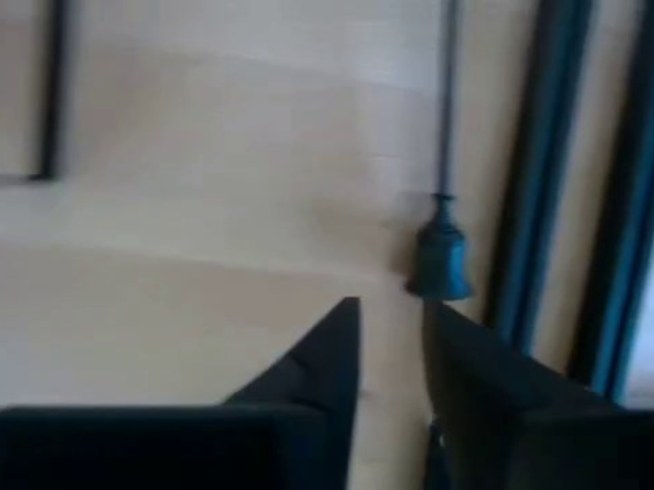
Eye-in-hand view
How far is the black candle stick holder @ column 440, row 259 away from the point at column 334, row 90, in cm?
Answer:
I get 9.1 centimeters.
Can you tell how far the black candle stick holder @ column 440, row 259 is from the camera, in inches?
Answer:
It's roughly 7.7 inches from the lens.
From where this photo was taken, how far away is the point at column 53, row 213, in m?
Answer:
About 0.201 meters.
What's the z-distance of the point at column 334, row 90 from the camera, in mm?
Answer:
Estimated at 203 millimeters.
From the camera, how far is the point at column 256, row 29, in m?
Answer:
Looks like 0.197 meters.
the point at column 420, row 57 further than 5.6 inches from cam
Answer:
yes
